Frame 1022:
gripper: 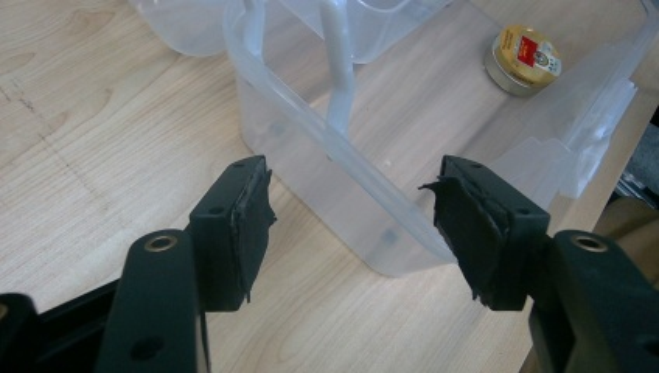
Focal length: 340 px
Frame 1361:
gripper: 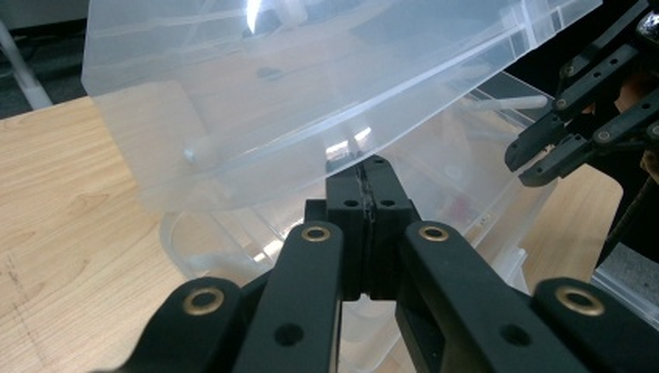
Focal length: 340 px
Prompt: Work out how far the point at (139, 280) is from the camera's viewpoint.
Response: 293 millimeters.

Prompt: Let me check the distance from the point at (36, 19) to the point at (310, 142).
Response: 1794 millimeters.

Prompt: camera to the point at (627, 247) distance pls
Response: 1325 millimeters.

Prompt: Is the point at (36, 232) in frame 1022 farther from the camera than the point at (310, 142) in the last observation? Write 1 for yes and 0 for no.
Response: 1

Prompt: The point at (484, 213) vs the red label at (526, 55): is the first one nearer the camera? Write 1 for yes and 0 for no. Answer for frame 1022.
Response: 1

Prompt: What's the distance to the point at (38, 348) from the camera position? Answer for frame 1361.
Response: 248 millimeters.

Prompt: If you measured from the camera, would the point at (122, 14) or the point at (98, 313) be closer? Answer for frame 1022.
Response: The point at (98, 313).

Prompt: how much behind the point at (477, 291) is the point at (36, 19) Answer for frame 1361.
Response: 1263 millimeters.

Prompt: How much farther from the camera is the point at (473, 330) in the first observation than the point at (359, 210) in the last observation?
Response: 156 millimeters.

